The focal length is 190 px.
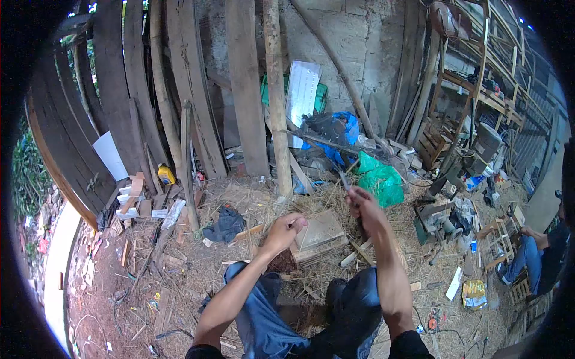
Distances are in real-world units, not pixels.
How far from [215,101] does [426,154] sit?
6.290 ft

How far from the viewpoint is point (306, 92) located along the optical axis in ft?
4.043

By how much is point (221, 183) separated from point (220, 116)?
54.1 cm

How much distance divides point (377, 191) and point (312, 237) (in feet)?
1.646

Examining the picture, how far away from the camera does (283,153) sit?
1.000 m

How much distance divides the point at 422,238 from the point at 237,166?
1362 mm

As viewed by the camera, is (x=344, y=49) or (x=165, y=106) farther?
(x=344, y=49)

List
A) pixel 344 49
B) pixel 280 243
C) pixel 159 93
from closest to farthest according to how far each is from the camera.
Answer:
1. pixel 280 243
2. pixel 159 93
3. pixel 344 49

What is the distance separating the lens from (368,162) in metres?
1.034

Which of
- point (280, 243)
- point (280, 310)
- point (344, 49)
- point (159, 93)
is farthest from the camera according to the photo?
point (344, 49)

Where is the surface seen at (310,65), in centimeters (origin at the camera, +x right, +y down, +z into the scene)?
(12.3, -90.5, 118.1)

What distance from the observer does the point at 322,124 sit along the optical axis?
3.776ft

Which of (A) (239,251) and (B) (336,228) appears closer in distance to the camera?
(B) (336,228)

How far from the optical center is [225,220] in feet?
3.204

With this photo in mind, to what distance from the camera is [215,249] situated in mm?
926

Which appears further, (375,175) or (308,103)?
(308,103)

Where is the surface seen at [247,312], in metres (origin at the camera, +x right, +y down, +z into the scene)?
(-0.123, 0.331, 0.384)

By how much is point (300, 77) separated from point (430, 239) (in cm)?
141.2

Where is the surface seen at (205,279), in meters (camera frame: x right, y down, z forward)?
(-0.474, 0.508, 0.807)

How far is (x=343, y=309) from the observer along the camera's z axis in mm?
660

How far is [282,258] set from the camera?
0.921 m

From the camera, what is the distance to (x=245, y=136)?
1.157 m

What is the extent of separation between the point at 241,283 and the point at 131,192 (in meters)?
1.306
